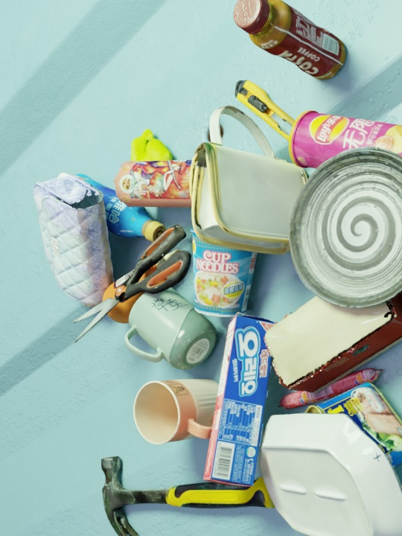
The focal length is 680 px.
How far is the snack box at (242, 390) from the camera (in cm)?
85.6
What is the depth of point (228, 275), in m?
0.866
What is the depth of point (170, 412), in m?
0.879
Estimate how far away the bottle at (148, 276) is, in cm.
102.6
